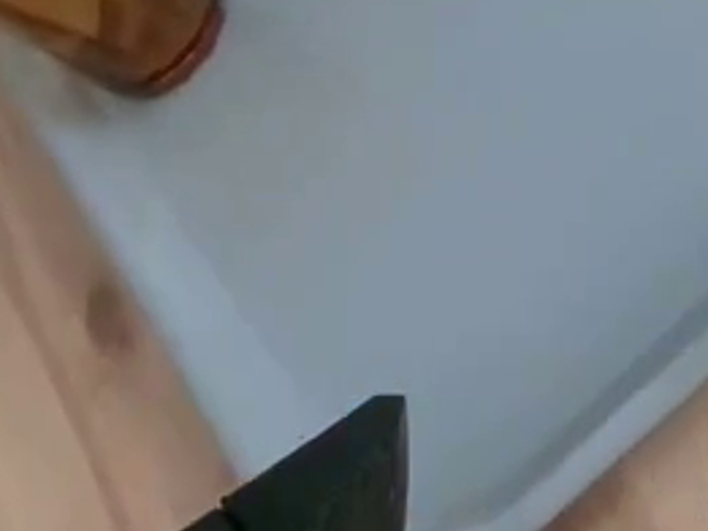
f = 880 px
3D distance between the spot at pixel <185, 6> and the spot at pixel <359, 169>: 10 cm.
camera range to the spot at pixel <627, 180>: 27 cm.
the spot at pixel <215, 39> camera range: 38 cm.
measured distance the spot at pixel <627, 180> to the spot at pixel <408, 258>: 8 cm.
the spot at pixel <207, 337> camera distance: 31 cm.
